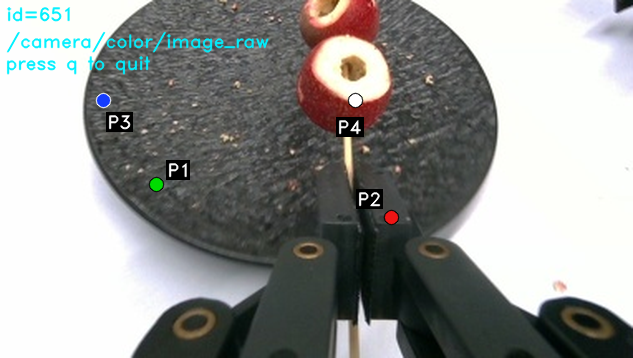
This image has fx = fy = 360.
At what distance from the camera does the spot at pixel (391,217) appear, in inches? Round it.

3

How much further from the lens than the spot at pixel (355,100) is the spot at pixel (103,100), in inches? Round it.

3

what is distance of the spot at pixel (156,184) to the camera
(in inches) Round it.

6

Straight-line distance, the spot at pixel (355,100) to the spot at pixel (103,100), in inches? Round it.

5

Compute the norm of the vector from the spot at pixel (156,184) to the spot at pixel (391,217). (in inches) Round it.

4

